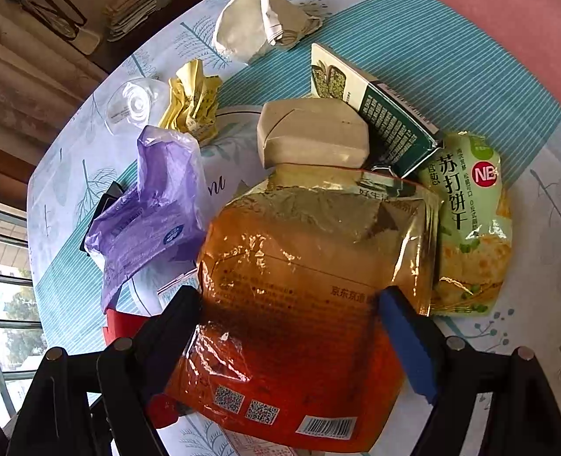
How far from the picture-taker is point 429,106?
6.56 inches

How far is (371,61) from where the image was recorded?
0.615ft

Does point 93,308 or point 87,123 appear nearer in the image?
point 93,308

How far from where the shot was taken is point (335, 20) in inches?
8.11

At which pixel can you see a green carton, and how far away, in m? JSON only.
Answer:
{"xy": [385, 113], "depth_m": 0.123}

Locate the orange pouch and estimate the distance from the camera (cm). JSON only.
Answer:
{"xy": [298, 288], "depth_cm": 10.8}

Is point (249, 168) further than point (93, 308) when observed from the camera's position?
No

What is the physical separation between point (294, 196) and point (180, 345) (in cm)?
8.2

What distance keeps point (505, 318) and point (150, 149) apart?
0.839 ft

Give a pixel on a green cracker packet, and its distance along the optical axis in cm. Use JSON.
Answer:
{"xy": [469, 222], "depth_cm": 13.1}

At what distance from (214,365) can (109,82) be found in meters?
0.41

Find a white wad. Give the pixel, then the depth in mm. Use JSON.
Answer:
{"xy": [258, 21], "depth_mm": 182}

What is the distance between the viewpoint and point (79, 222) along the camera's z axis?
257 millimetres

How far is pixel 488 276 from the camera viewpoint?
0.383ft

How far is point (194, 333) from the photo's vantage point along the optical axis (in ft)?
0.38

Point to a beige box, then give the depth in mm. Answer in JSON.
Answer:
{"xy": [315, 135], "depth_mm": 133}

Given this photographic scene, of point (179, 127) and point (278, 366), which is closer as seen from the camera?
point (278, 366)

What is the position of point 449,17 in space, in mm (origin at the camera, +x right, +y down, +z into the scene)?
(174, -216, 172)

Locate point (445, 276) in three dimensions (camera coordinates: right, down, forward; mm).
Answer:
(89, 28, 126)

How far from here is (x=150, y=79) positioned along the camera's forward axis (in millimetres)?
191

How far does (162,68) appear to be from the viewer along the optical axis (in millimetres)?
265

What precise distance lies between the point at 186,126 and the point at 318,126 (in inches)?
4.18
